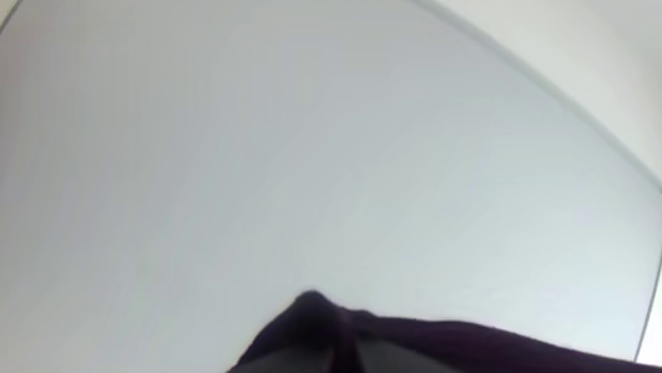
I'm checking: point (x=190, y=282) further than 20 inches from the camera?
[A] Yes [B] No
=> A
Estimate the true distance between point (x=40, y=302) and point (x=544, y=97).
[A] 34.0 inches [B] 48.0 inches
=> B
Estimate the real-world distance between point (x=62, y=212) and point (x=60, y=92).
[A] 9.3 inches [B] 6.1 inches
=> A
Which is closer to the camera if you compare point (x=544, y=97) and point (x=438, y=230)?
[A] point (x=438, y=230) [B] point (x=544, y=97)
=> A
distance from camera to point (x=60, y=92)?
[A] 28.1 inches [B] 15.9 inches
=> A
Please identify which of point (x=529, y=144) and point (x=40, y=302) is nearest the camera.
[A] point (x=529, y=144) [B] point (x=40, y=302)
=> B
